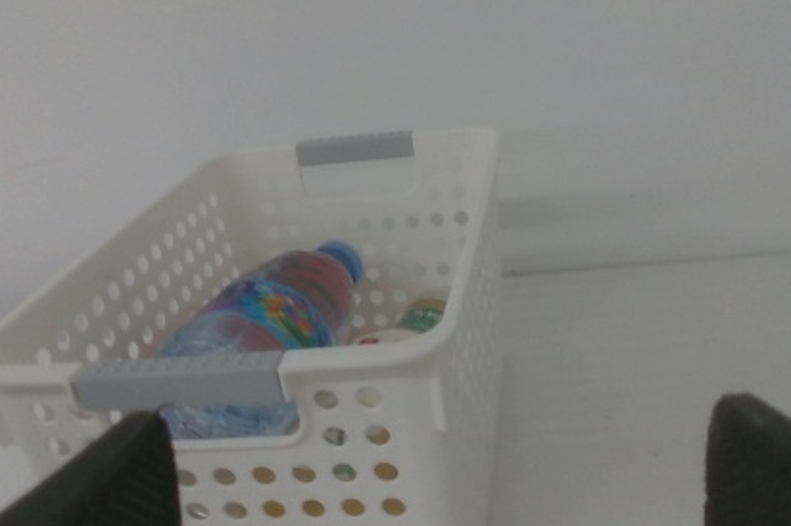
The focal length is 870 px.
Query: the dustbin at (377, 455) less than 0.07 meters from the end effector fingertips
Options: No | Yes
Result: No
